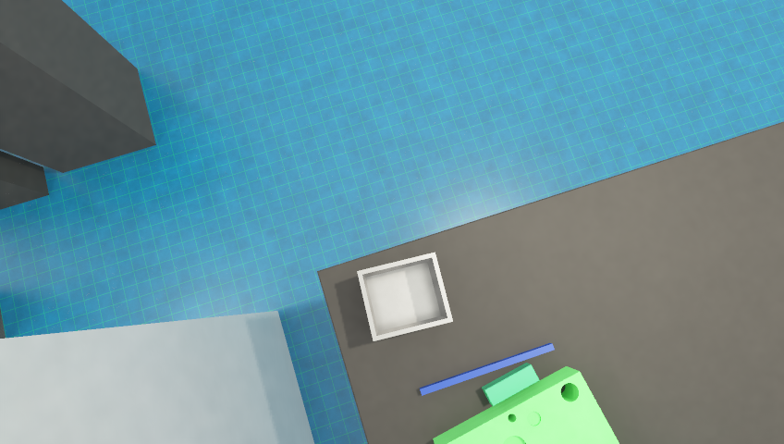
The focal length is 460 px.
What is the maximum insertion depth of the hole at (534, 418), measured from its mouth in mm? About 3 mm.
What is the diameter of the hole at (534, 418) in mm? About 18 mm.
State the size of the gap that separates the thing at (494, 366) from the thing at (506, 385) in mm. About 6 mm.
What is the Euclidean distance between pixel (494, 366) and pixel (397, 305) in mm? About 162 mm.
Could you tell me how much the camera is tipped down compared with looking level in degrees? About 80°.
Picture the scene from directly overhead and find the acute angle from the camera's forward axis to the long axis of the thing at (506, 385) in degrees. About 62°.
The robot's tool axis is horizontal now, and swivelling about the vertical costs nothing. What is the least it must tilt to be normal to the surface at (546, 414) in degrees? About 90°.
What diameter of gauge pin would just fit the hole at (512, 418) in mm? About 11 mm.
